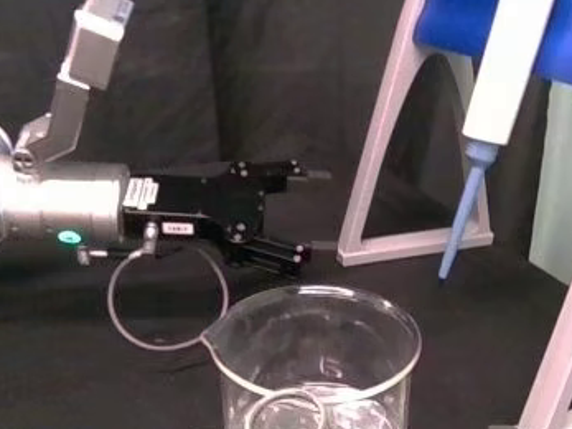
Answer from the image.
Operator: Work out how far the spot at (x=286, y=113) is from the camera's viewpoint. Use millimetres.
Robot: Approximately 943 millimetres.
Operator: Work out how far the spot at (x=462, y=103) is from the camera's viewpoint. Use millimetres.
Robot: Approximately 591 millimetres.
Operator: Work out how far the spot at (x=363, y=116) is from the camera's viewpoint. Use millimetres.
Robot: Approximately 962 millimetres.
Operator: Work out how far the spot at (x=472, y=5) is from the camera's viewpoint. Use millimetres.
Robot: Approximately 477 millimetres.
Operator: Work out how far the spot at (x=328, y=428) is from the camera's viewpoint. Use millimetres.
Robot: Approximately 245 millimetres.
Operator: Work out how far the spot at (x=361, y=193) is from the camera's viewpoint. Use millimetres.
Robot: Approximately 597 millimetres.
